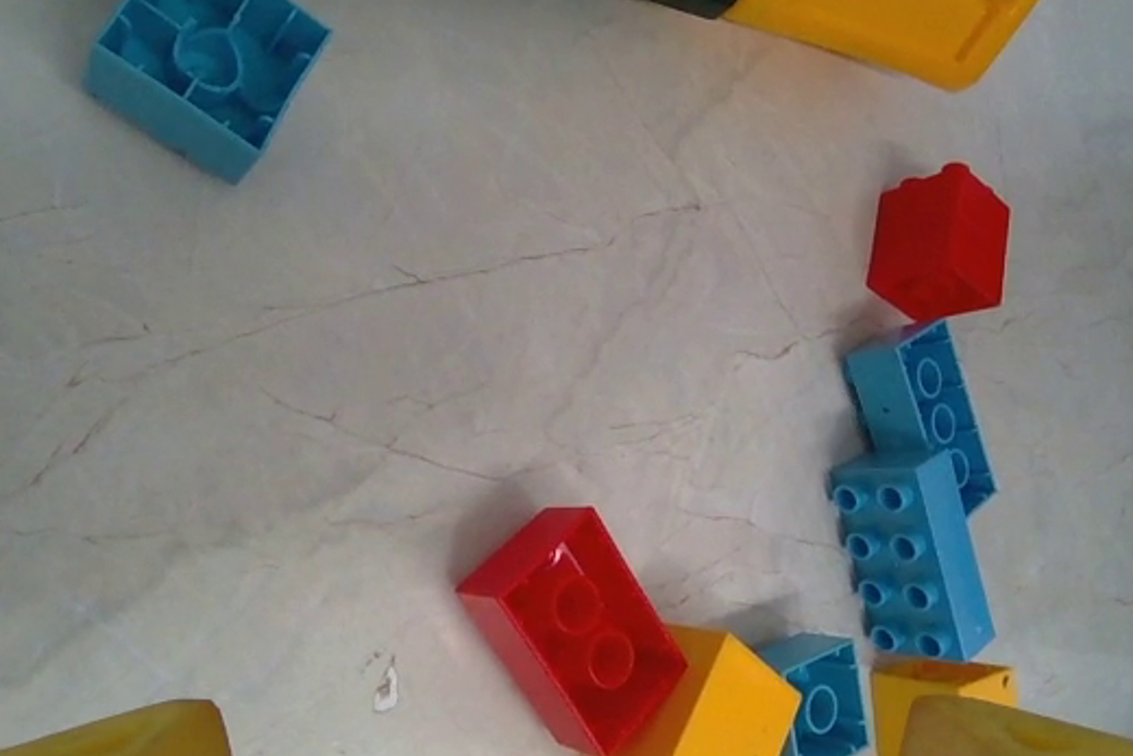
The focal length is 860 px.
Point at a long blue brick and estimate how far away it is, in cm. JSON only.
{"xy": [916, 550], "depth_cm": 25.5}
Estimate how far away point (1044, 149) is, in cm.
38.5
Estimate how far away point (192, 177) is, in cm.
17.3
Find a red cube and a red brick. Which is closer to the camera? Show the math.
Red cube: pixel (940, 245), depth ≈ 28.0 cm
Red brick: pixel (574, 630), depth ≈ 19.0 cm
Depths: 19.0 < 28.0
Answer: red brick
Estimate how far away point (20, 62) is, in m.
0.157
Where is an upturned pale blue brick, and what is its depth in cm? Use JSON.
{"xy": [210, 51], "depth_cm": 16.4}
